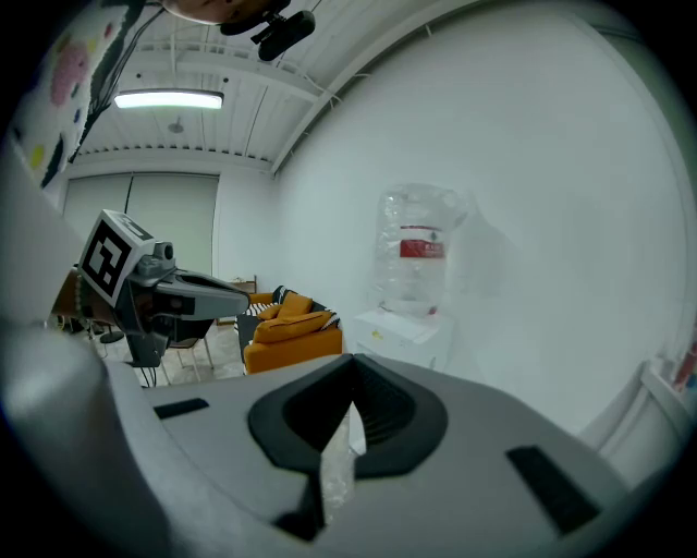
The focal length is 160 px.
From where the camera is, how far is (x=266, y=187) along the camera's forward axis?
8.542 ft

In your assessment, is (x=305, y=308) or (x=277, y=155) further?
(x=277, y=155)

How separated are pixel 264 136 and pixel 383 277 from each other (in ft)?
9.53

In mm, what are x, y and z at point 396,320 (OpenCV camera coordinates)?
(144, 162, 554)

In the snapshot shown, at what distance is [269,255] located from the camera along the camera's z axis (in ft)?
8.82

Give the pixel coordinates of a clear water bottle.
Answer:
[420,254]

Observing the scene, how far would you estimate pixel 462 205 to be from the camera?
1.827 ft

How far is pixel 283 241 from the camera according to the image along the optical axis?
2.27 metres

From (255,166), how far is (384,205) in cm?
320.9

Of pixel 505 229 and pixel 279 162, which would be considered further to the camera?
pixel 279 162

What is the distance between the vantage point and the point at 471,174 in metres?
0.51

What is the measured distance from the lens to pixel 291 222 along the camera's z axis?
2.02m

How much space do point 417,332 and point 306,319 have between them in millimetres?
790

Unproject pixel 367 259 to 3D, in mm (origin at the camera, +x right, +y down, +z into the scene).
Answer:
(71, -90, 985)

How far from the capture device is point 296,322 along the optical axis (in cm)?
99.6

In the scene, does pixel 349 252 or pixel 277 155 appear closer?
pixel 349 252

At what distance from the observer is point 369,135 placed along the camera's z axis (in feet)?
3.01

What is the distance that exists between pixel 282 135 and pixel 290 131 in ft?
0.53
